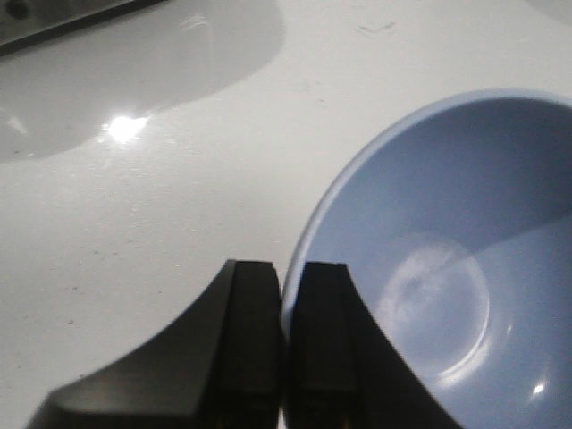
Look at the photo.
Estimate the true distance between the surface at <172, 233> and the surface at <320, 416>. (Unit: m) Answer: 0.269 meters
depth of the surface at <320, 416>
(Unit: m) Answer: 0.075 meters
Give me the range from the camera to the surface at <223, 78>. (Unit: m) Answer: 0.363 meters
